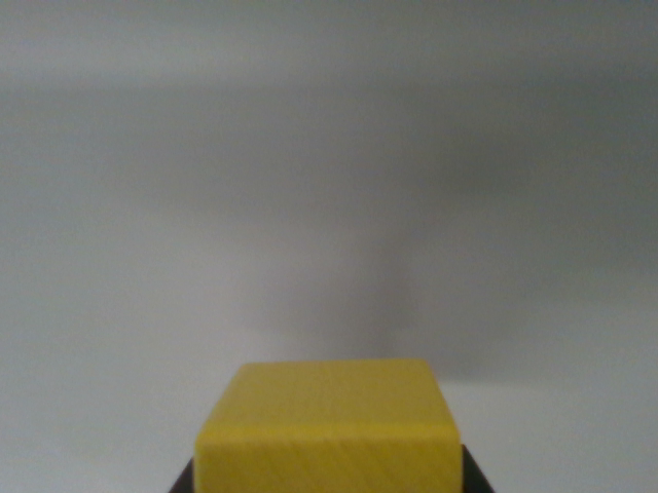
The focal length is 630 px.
What's the distance to the cube at x=327, y=431 from the camera position?
[A] 16cm
[B] 40cm
[C] 10cm
[D] 25cm
[C]
What is the true 3D distance from the point at x=437, y=89 to the cube at x=327, y=431?
[A] 22cm
[B] 11cm
[B]
Is the gap between the camera and the point at x=437, y=89 smaller than 30cm?
[A] No
[B] Yes
[B]
How far away does the point at x=259, y=205 sit from the point where this was shot?
[A] 18cm
[B] 12cm
[C] 45cm
[D] 29cm
[A]
From where this photo was taken, how far away is the point at x=373, y=453?
[A] 10cm
[B] 20cm
[A]
What's the camera's distance to the point at x=172, y=75?
[A] 128cm
[B] 35cm
[C] 66cm
[D] 18cm
[D]
How far is the point at x=185, y=100 from me, looking through this camera?
[A] 18cm
[B] 59cm
[C] 33cm
[A]
